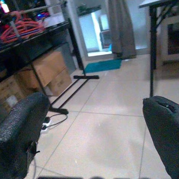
[request] Looking at this photo, is the spot at pixel column 152, row 88 or the spot at pixel column 56, row 158 farther from where the picture was taken?
Options: the spot at pixel column 152, row 88 | the spot at pixel column 56, row 158
[reply] the spot at pixel column 152, row 88
[request] Report the point-to-point distance between the spot at pixel column 26, row 24 and the spot at pixel column 125, row 155.
Options: 111.8 cm | 196.7 cm | 346.3 cm | 63.5 cm
[reply] 111.8 cm
[request] Which is closer to where the photo was taken from, the spot at pixel column 166, row 117 or the spot at pixel column 41, row 160?
Options: the spot at pixel column 41, row 160 | the spot at pixel column 166, row 117
[reply] the spot at pixel column 166, row 117
[request] Estimate the distance between the camera and the spot at pixel column 26, row 24.
Options: 109.7 cm | 55.7 cm | 14.4 cm | 28.3 cm
[reply] 109.7 cm
[request] How far does the camera sit from the spot at pixel column 125, row 155?
Options: 875.0 cm | 87.7 cm | 406.5 cm | 188.8 cm
[reply] 87.7 cm
[request] Estimate depth: the spot at pixel column 62, row 151.
Options: 99.6 cm | 30.1 cm | 66.8 cm | 44.9 cm
[reply] 99.6 cm
